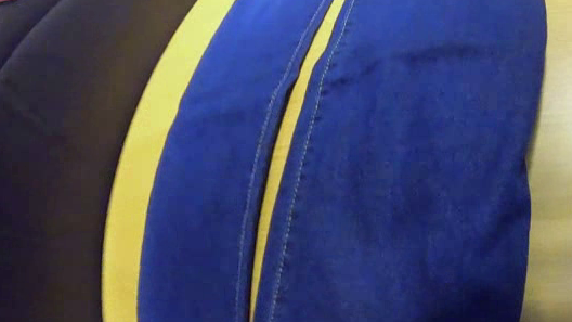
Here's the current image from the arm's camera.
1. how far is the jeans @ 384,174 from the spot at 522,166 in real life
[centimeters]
About 6.8 centimeters.
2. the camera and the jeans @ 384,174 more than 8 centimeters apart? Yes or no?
Yes.
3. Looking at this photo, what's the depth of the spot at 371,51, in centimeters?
About 20.7 centimeters.
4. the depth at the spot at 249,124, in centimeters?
About 26.3 centimeters.
